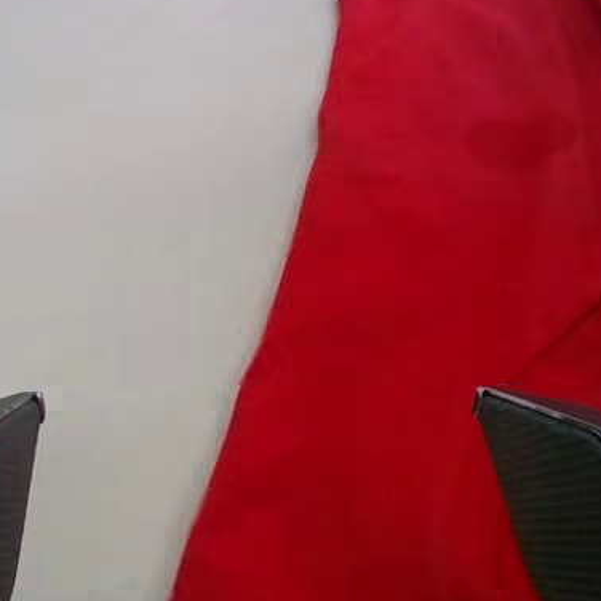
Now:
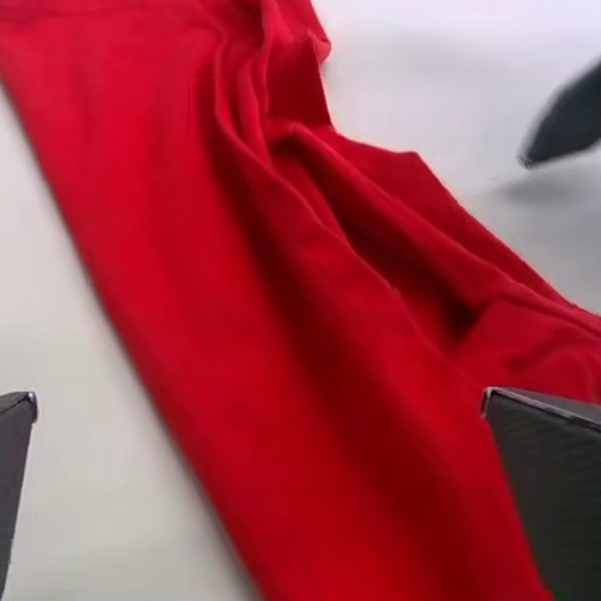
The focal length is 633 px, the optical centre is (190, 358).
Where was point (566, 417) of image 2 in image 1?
on the gripper
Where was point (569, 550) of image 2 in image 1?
on the gripper
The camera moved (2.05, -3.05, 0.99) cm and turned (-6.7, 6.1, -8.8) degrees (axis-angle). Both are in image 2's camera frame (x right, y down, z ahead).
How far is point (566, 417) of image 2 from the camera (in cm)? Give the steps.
Same point in image 1: it moves with the camera, so can't triangulate
Estimated depth ≈ 7.8 cm
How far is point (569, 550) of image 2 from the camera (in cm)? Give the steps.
Same point in image 1: it moves with the camera, so can't triangulate
Estimated depth ≈ 7.7 cm
